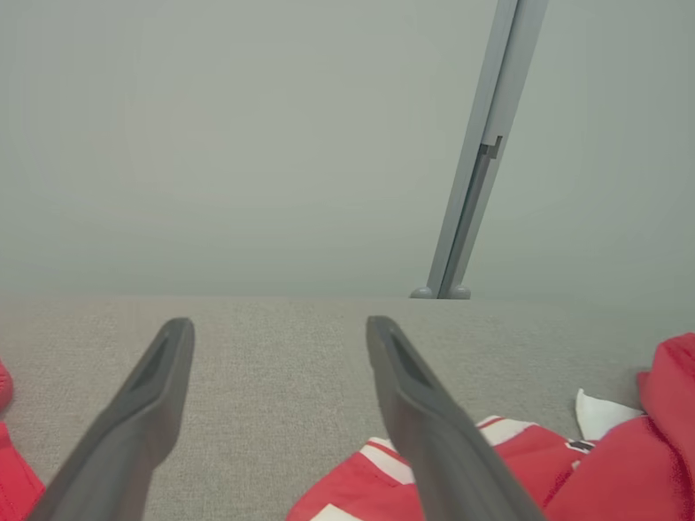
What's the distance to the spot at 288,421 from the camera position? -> Around 272 millimeters
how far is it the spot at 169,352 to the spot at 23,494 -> Around 195 millimeters
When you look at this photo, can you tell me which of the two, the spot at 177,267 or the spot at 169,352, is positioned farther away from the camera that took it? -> The spot at 177,267
